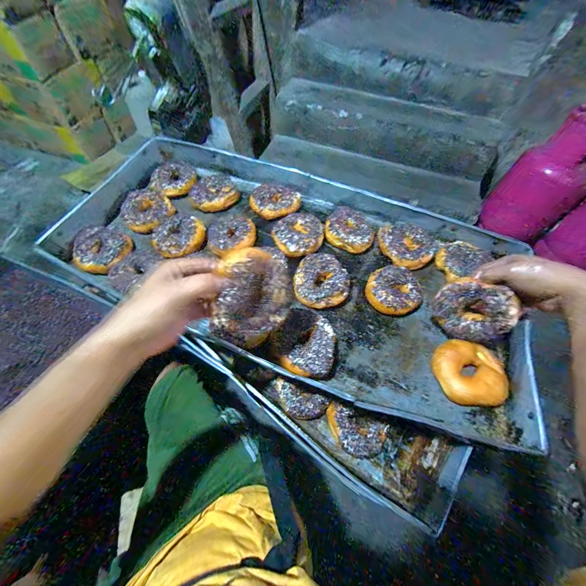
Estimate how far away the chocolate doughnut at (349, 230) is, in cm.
53.0
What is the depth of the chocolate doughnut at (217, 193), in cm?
58.2
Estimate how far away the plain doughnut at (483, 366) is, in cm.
39.9
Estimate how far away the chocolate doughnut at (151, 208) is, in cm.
55.9
